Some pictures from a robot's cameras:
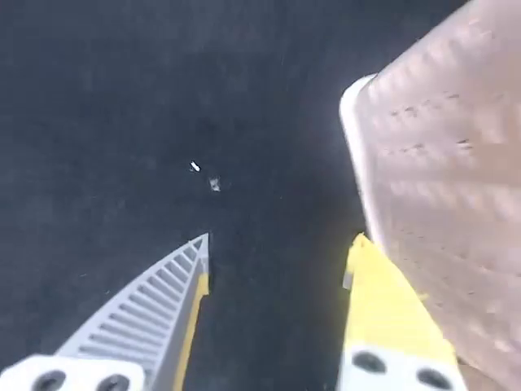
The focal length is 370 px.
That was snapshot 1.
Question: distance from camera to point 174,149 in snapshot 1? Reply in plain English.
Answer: Point 174,149 in snapshot 1 sits 9.0 inches from the camera.

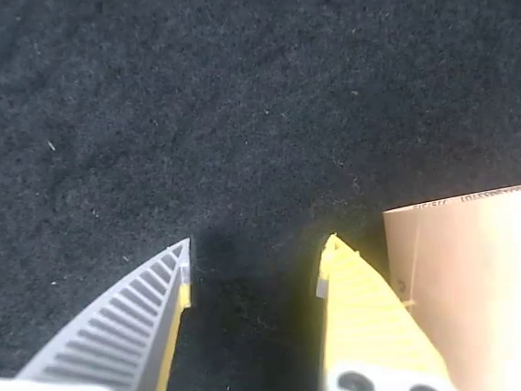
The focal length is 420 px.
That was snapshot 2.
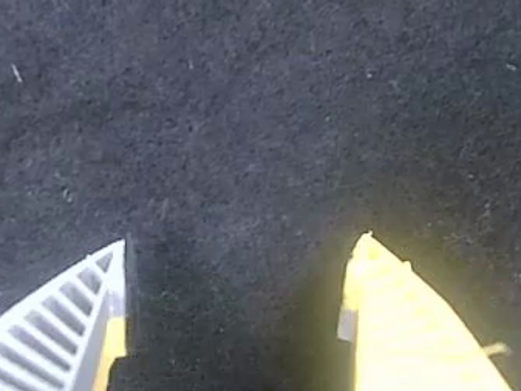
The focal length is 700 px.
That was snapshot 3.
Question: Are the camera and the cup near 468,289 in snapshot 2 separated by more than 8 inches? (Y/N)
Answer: N.

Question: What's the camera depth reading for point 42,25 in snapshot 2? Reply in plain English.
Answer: The depth of point 42,25 in snapshot 2 is 4.7 inches.

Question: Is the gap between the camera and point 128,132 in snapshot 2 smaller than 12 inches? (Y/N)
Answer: Y.

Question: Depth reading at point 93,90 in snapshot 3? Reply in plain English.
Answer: The camera sees point 93,90 in snapshot 3 at a depth of 5.0 inches.

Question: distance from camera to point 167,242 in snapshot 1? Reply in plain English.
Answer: The z-distance from the camera to point 167,242 in snapshot 1 is 9.1 inches.

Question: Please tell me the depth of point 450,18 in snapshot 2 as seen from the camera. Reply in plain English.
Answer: The distance between the lens and point 450,18 in snapshot 2 is 5.6 inches.

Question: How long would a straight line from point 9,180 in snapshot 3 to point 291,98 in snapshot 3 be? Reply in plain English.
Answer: Point 9,180 in snapshot 3 and point 291,98 in snapshot 3 sit about 2.2 inches from each other.

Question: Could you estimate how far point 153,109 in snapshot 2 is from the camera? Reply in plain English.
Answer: From the lens, point 153,109 in snapshot 2 is about 5.0 inches away.

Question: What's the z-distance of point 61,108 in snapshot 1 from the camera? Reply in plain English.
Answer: Point 61,108 in snapshot 1 is at a depth of 9.0 inches.

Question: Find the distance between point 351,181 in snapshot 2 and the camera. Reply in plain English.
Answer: Point 351,181 in snapshot 2 has a depth from the camera of 5.6 inches.

